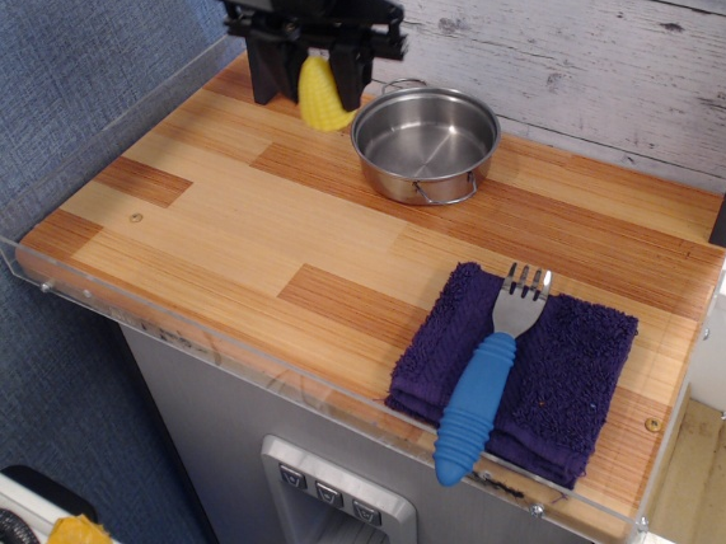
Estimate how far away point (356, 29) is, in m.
0.39
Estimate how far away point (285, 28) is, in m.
0.41
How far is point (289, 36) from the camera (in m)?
0.41
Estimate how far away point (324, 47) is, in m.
0.41
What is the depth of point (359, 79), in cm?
41.1
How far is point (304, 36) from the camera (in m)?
0.41
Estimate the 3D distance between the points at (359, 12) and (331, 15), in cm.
1.4
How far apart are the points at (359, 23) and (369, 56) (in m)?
0.03
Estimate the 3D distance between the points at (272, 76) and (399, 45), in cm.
7.9
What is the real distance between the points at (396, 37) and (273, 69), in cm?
7.4
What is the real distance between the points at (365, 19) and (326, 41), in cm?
3.3
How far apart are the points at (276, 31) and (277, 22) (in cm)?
0.7
